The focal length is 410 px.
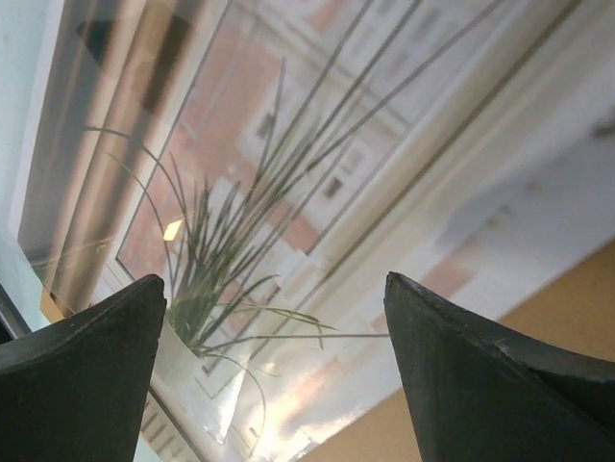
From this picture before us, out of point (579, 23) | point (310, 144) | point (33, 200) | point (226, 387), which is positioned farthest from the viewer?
point (33, 200)

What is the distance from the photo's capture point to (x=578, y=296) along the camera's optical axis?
14.3 cm

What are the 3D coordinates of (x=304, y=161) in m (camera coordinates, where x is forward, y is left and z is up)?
(0.181, 0.002, 0.030)

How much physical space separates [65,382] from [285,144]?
13.3 cm

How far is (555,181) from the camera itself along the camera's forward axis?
0.452ft

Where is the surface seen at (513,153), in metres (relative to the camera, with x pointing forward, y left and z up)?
(0.141, -0.068, 0.026)

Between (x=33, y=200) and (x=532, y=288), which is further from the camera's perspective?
(x=33, y=200)

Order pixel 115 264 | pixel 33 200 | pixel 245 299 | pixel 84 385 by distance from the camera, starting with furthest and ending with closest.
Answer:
1. pixel 33 200
2. pixel 115 264
3. pixel 245 299
4. pixel 84 385

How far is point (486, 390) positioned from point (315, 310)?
0.12 metres

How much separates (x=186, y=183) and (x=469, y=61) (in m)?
0.15

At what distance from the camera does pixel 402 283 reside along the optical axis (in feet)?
0.43

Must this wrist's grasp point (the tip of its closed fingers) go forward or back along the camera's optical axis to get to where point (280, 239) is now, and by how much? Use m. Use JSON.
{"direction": "forward", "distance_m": 0.049}

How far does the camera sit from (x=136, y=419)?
11.3 cm

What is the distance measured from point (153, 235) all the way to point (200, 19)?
0.12 meters

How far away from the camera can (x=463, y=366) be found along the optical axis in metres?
0.09

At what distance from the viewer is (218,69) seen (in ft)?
0.63

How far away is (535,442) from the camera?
67 mm

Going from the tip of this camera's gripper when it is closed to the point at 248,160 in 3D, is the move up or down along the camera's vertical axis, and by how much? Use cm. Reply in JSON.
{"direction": "up", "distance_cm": 5.1}

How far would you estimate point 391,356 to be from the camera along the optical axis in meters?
0.18

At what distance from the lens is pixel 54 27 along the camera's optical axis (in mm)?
249

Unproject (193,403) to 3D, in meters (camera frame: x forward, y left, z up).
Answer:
(0.265, 0.075, -0.114)

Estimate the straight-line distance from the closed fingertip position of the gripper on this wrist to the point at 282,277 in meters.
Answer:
0.06

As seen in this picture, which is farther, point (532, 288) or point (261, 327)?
point (261, 327)

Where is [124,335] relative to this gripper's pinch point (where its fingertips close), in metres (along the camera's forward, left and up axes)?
(-0.045, 0.035, -0.009)

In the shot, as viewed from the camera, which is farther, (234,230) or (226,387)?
(226,387)

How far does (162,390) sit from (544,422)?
269 mm

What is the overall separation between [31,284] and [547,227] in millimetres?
395
